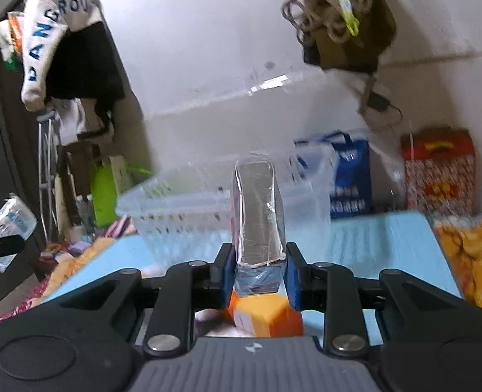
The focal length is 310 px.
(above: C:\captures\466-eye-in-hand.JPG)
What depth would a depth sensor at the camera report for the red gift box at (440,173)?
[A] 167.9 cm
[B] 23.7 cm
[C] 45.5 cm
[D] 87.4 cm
[D]
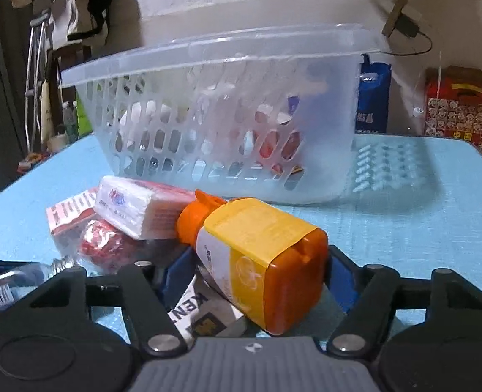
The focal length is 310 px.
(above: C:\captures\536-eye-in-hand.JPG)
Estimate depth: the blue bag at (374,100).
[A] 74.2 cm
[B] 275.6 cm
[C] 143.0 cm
[A]
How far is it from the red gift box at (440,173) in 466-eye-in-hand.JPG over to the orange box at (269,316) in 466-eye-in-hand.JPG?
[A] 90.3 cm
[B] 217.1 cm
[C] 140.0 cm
[A]
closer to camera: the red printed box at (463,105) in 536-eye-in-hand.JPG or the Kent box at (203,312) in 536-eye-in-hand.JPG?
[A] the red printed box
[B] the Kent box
[B]
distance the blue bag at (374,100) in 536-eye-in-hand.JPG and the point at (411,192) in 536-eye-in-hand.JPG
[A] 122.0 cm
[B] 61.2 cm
[B]
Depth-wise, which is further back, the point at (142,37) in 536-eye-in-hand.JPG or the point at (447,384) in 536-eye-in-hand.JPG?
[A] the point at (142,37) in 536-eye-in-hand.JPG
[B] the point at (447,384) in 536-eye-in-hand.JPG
[A]
